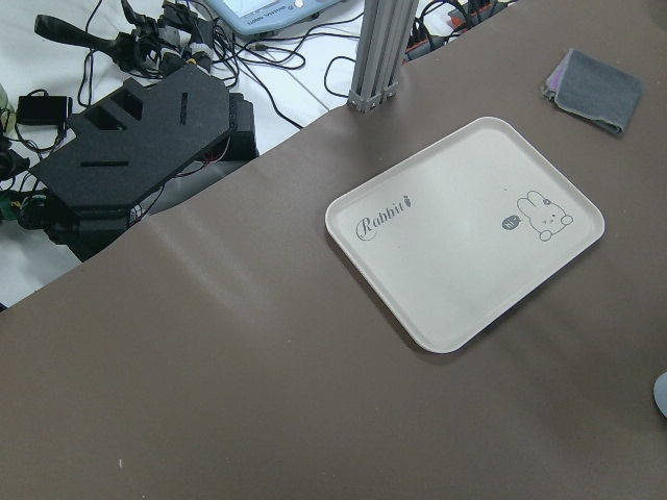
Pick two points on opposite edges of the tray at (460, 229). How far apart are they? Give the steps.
Physical size: about 22.2 cm
Edges: (412, 156), (522, 296)
Size in the image = sqrt((522 - 412)^2 + (296 - 156)^2) = 178 px
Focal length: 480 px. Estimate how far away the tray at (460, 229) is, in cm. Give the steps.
Distance from the camera = focal length * physical size / size in the image = 480 * 22.2 / 178 = 59.9 cm
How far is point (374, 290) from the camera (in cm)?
54.2
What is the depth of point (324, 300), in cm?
53.2
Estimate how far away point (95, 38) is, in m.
0.74
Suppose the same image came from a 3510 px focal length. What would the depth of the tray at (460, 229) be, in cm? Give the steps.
Distance from the camera = focal length * physical size / size in the image = 3510 * 22.2 / 178 = 437.8 cm
